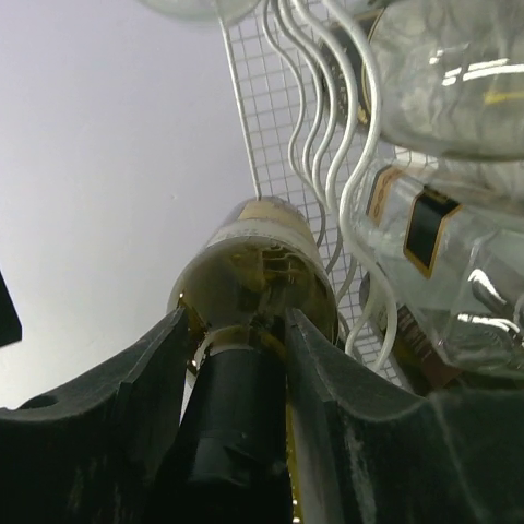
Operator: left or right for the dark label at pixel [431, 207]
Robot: Right
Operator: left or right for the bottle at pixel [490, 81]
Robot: Right
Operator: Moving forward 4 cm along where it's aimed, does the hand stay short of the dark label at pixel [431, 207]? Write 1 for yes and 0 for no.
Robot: 1
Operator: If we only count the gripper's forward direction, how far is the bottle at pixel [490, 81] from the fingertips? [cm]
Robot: ~6 cm
